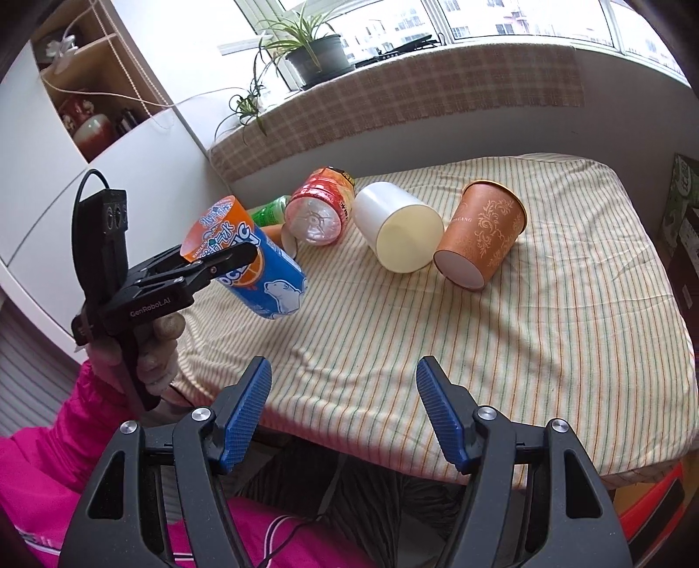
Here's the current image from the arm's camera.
Q: quick check: the spot at pixel (431, 222) or the spot at pixel (356, 77) closer to cam?
A: the spot at pixel (431, 222)
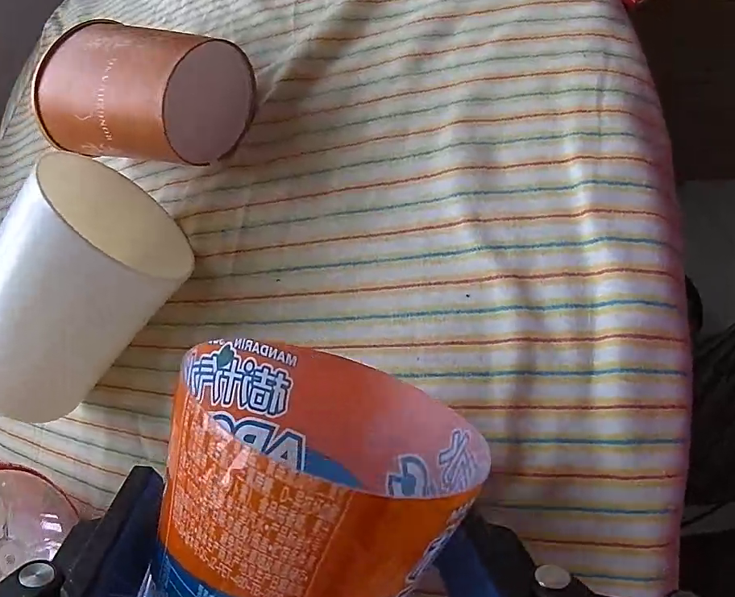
Q: quick check: the spot at pixel (167, 8) or the spot at pixel (312, 423) closer to cam?
A: the spot at pixel (312, 423)
